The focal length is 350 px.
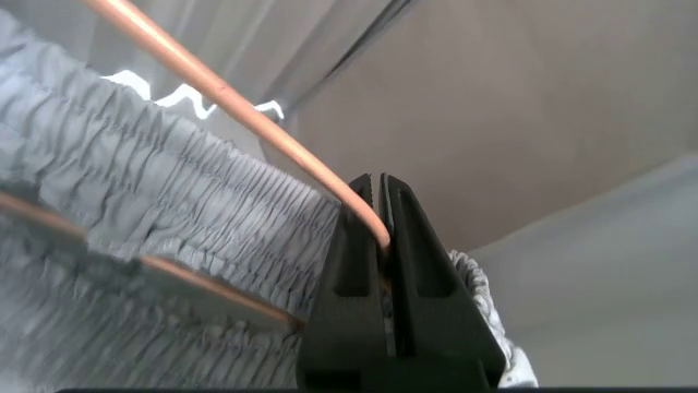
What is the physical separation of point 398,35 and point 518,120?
50.2 centimetres

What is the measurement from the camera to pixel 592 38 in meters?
0.794

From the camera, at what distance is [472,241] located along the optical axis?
101.8cm

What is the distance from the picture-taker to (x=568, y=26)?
828 mm

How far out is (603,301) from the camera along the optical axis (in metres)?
0.851

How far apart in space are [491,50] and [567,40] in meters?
0.185

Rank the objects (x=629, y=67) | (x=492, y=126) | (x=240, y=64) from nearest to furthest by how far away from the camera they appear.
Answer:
1. (x=629, y=67)
2. (x=492, y=126)
3. (x=240, y=64)

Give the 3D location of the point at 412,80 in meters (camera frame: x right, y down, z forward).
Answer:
(0.219, -0.374, 1.130)

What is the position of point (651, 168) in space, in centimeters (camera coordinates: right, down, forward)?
(65.9, -5.8, 73.6)

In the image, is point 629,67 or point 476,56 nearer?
point 629,67

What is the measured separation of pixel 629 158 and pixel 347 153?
2.800ft

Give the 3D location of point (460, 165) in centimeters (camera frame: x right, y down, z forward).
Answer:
(34.1, -9.0, 103.2)

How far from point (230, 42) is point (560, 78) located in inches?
38.32

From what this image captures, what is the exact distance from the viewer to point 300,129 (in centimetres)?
151.2

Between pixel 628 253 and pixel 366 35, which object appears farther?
pixel 366 35

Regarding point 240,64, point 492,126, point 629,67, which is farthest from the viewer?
point 240,64

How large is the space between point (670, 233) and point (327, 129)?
42.39 inches

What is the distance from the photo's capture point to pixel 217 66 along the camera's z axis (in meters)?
1.208

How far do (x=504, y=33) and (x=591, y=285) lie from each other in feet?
2.275

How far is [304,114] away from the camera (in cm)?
149.6

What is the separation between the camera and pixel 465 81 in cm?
101.1

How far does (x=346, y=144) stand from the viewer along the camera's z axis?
4.397 feet
